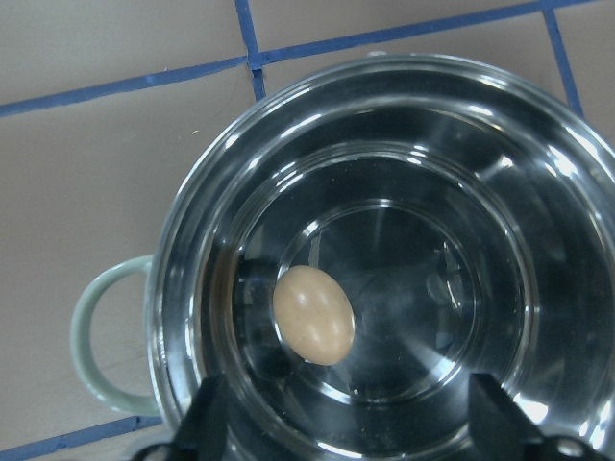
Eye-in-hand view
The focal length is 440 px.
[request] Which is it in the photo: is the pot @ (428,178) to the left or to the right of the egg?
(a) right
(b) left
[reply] a
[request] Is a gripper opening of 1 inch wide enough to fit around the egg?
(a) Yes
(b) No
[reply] b
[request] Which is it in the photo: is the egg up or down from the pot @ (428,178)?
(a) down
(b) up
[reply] a
